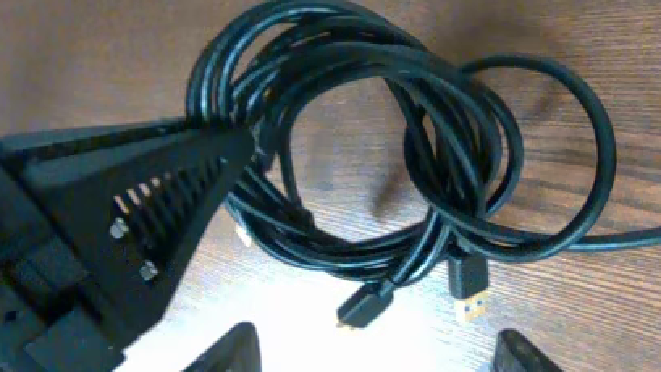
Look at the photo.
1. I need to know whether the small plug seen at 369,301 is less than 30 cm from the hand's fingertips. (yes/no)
yes
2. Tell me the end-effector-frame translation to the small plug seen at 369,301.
left by 0.5 cm / down by 7.1 cm / forward by 10.0 cm
